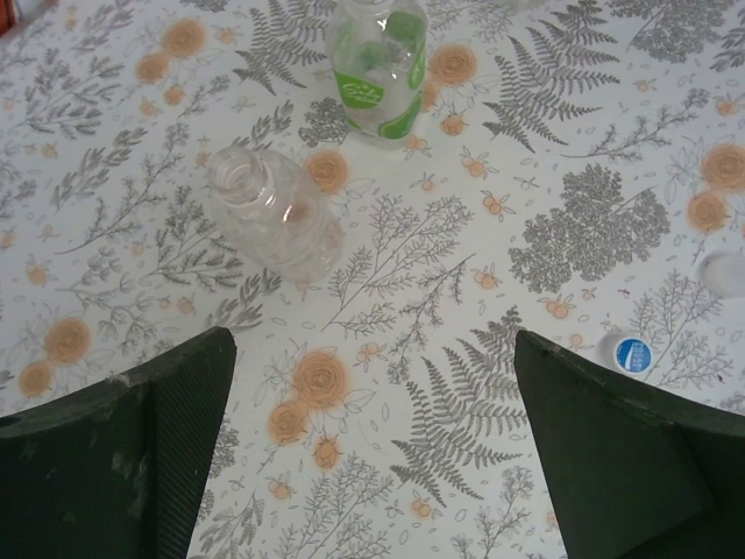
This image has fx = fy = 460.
If the blue cap located at (x=629, y=354) and the green-tinted bottle located at (x=380, y=64) swapped places, which way would the green-tinted bottle located at (x=380, y=64) have to move across the image, left or right?
right
Should someone behind the camera, looking the same way, grab the blue cap located at (x=629, y=354) with their left or right hand to avoid reaching across their body?
right
